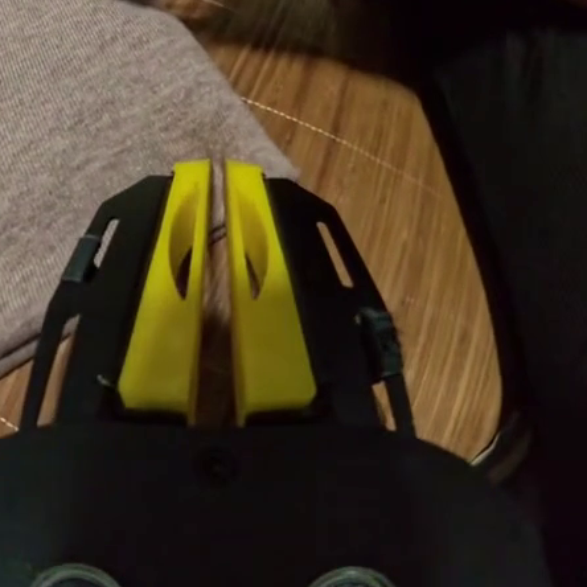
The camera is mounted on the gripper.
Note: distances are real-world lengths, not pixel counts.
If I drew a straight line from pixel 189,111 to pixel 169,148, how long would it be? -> 24mm
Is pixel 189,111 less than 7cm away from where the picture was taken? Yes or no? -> no
